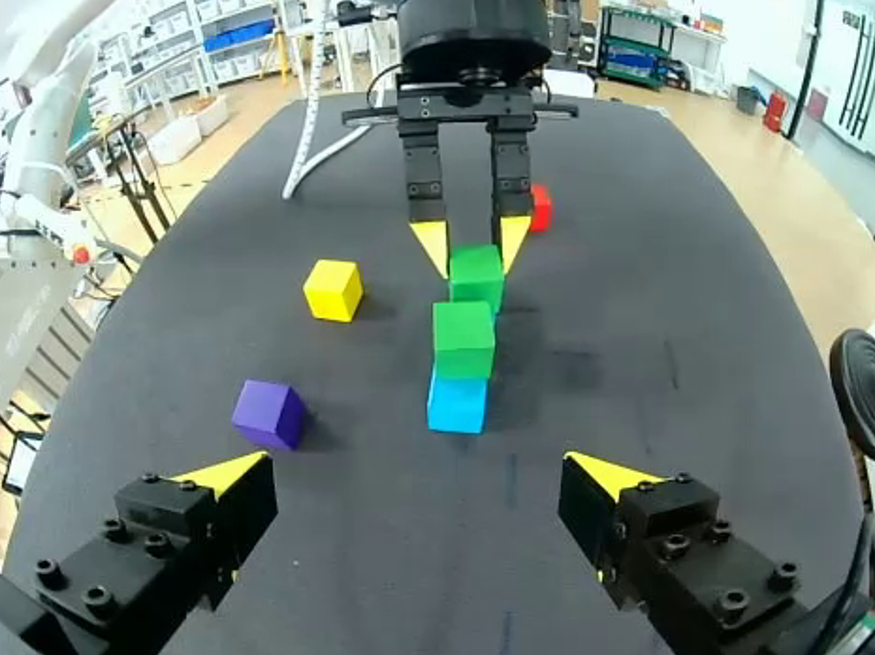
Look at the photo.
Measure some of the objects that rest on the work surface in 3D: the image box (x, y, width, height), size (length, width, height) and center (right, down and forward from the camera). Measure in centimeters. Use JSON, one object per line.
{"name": "purple cube", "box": [231, 380, 76, 70], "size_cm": [3.2, 3.1, 3.1], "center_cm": [-9.7, 5.4, 21.5]}
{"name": "yellow cube", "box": [303, 260, 60, 62], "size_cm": [3.2, 3.1, 3.0], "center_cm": [-7.2, -2.4, 27.6]}

